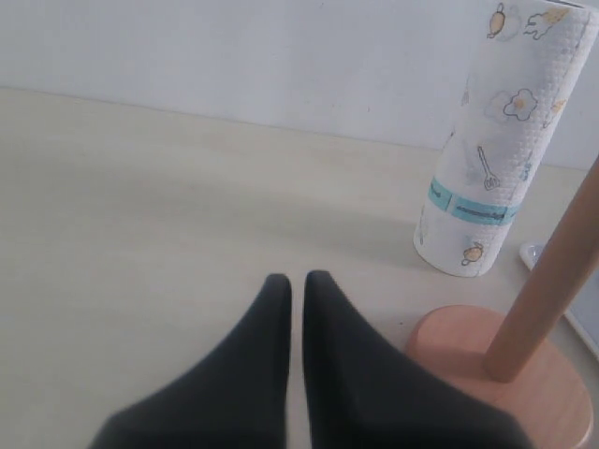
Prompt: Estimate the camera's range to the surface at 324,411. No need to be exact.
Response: around 8 centimeters

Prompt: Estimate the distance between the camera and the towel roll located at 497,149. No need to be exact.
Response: around 38 centimeters

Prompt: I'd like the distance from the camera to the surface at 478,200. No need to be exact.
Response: around 41 centimeters

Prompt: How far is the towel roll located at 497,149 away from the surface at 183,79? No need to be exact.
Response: around 43 centimeters

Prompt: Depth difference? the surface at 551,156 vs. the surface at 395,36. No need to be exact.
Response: around 10 centimeters

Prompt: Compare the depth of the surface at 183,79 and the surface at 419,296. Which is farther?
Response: the surface at 183,79

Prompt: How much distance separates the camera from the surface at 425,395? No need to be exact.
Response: around 6 centimeters

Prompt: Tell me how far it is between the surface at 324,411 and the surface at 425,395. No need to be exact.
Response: around 2 centimeters

